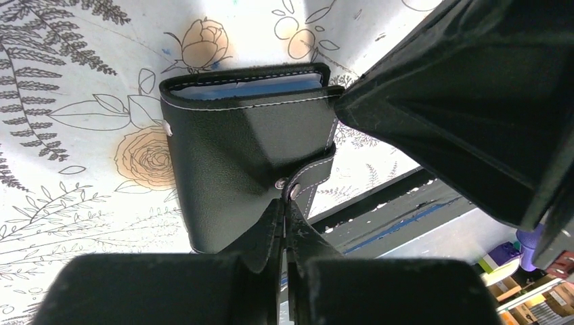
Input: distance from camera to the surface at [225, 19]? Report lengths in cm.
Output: 10.2 centimetres
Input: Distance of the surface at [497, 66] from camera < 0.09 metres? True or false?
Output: True
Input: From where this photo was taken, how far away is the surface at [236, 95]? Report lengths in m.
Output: 0.114 metres
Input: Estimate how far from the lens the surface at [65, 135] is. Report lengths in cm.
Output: 11.0 centimetres
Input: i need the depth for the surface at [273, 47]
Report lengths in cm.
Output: 11.6 centimetres
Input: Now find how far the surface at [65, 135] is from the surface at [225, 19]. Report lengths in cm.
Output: 7.5 centimetres
